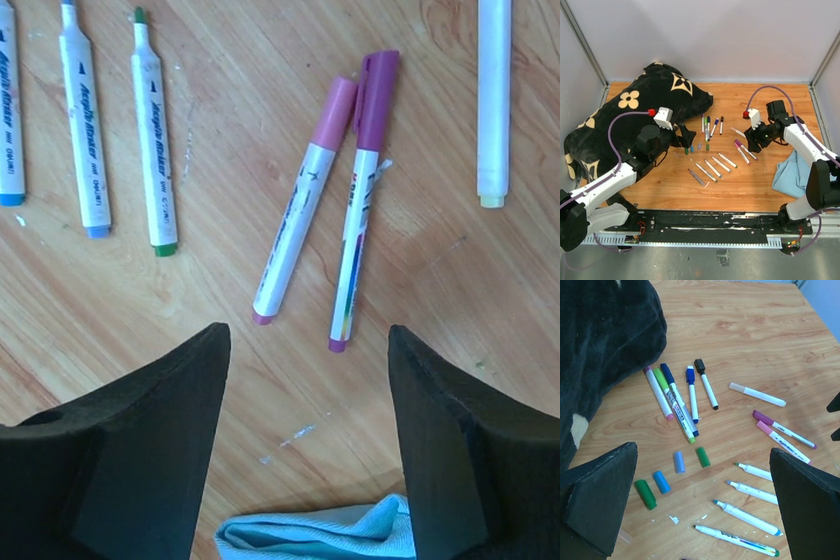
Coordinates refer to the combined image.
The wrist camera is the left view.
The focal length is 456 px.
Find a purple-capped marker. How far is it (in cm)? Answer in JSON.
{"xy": [376, 82], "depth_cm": 19.1}
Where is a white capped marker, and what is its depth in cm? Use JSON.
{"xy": [492, 104], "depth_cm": 18.8}
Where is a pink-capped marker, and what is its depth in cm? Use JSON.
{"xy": [334, 111], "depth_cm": 19.6}
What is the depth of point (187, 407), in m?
0.105
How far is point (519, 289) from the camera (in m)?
0.219
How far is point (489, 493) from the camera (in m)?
0.060
